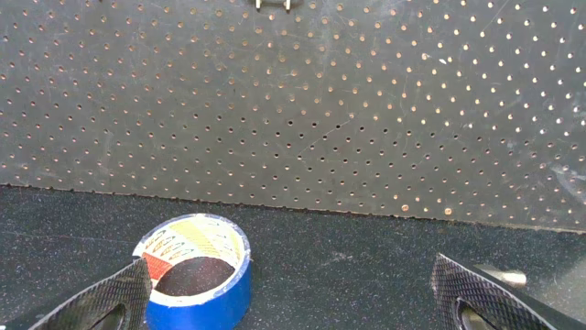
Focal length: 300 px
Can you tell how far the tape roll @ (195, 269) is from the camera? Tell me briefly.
Around 27.7 cm.

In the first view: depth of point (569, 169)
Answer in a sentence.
Its depth is about 32.8 cm.

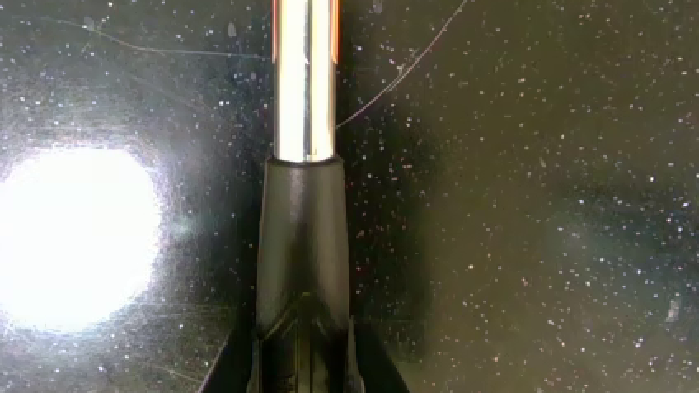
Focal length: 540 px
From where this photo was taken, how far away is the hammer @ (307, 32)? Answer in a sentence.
That's 8.1 cm.

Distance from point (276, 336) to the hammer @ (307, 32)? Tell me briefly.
Roughly 4.7 cm in a straight line.

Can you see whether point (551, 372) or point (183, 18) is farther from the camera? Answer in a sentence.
It would be point (551, 372).

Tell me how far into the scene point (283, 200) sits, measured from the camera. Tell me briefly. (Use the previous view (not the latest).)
Roughly 35.4 cm.

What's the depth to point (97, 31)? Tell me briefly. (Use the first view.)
Estimated at 29.7 cm.

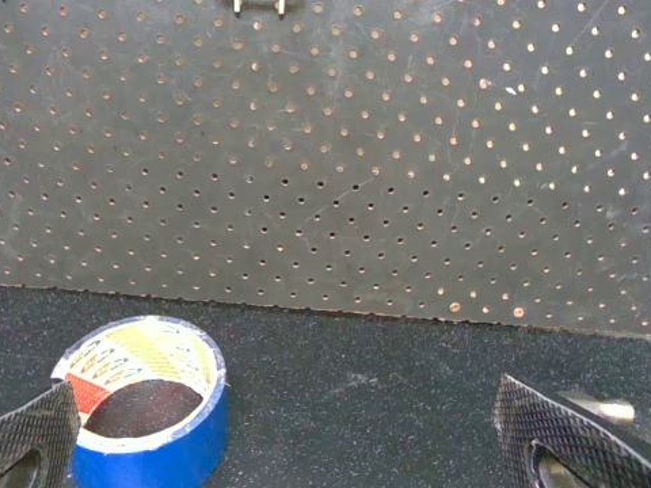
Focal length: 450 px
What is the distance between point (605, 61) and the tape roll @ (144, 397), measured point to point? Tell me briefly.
Around 36.5 cm, point to point.

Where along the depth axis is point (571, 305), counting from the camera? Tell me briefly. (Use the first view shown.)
Depth: 26.8 cm.

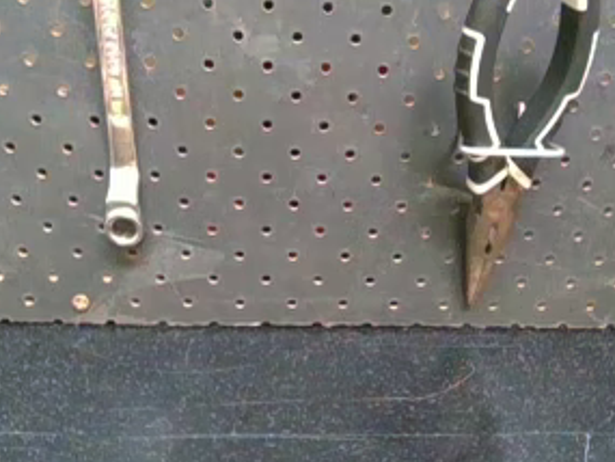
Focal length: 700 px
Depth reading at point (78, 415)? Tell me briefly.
Maybe 30.4 cm.

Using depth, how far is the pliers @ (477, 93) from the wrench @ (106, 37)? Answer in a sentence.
It's about 15.6 cm.

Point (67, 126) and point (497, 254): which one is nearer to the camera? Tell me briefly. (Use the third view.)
Going with point (67, 126).

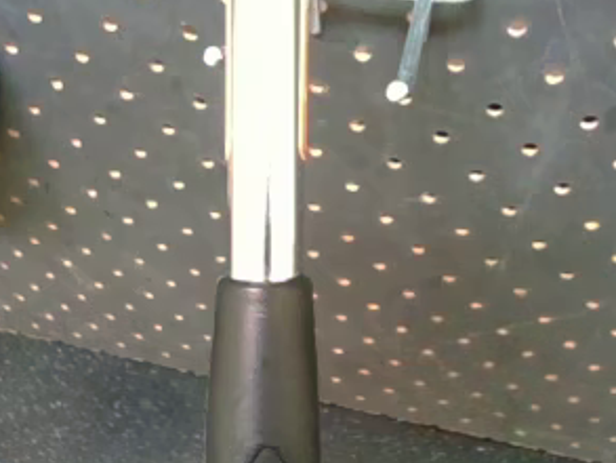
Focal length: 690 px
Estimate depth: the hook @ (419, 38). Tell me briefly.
Roughly 18.3 cm from the viewpoint.

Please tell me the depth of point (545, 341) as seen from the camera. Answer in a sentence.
That's 27.2 cm.

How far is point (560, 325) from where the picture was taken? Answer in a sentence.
Its depth is about 26.2 cm.

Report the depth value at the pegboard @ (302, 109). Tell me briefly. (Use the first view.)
31.5 cm from the camera.

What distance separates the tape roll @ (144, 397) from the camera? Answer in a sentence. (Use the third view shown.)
Its depth is about 26.7 cm.

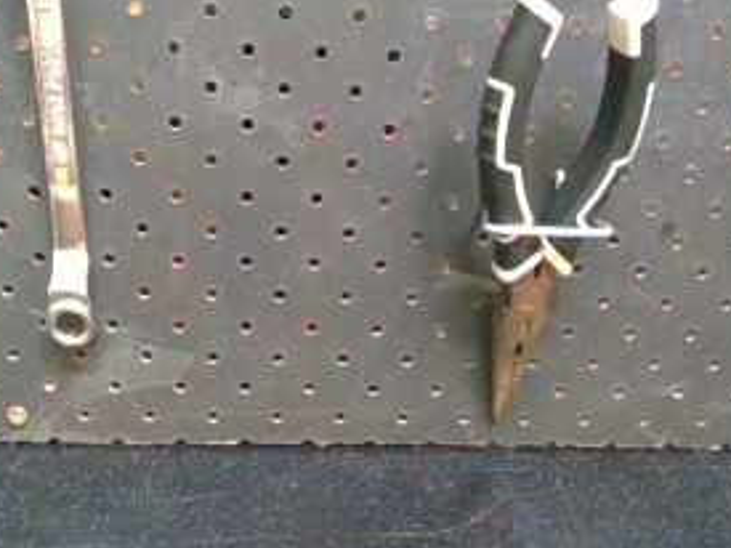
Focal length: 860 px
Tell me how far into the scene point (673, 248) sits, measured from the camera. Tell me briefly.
34.7 cm.

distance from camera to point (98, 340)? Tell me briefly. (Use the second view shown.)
Estimated at 9.4 cm.

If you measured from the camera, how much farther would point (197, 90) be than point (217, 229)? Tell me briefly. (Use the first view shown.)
Roughly 4.7 cm farther from the camera.

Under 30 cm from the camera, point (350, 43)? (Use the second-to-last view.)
Yes.

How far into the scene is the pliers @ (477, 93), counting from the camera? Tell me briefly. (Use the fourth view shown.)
About 27.3 cm.

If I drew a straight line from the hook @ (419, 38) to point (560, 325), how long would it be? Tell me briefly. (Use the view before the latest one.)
approx 13.3 cm

